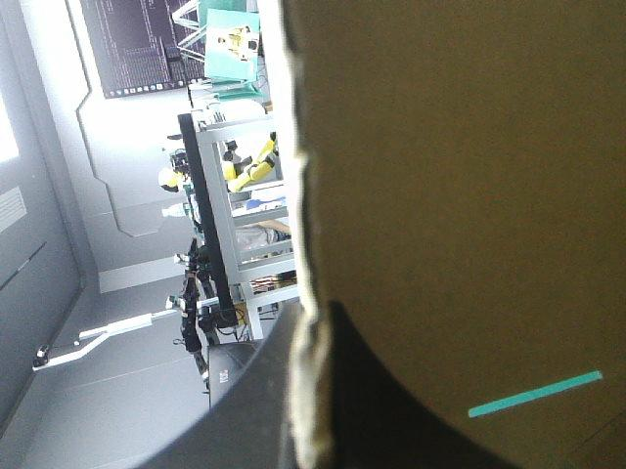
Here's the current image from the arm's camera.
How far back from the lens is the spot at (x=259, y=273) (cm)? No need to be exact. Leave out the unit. 196
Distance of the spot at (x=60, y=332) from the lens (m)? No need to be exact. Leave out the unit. 4.94
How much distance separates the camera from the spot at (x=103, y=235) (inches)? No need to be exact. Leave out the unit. 228
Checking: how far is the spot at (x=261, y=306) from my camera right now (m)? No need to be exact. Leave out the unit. 1.97
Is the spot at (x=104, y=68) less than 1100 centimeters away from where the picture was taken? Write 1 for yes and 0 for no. 1
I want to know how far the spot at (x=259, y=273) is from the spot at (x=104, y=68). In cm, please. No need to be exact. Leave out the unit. 446
